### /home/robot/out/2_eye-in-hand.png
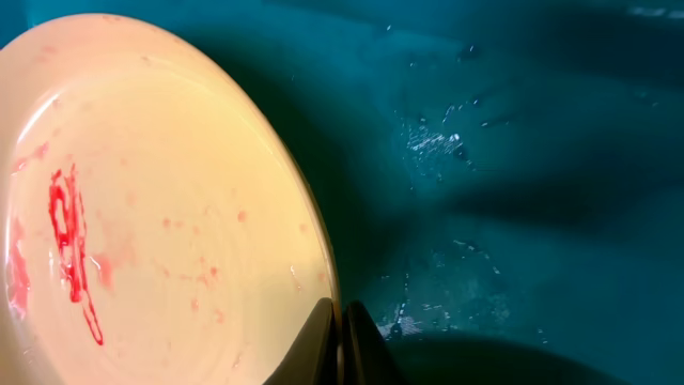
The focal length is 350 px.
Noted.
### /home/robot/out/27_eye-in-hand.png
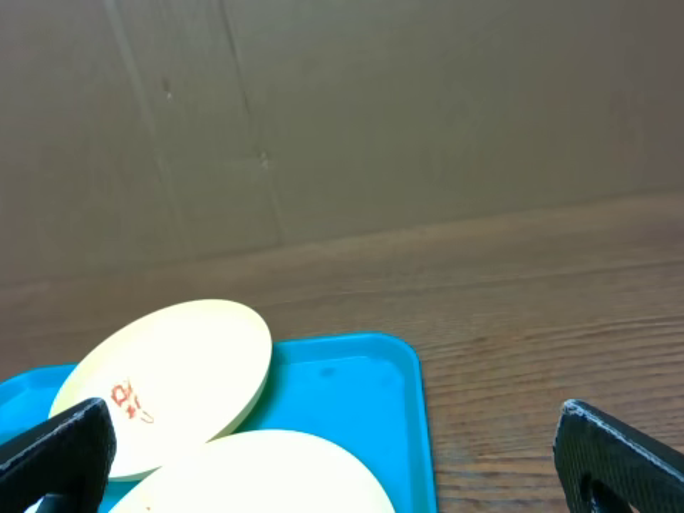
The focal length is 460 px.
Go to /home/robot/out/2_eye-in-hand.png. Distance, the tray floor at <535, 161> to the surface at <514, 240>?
2.5 cm
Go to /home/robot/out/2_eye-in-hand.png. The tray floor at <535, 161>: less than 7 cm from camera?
No
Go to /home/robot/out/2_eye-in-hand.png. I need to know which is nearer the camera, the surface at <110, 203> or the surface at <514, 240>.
The surface at <514, 240>
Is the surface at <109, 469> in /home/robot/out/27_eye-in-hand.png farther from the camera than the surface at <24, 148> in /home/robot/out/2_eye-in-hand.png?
No
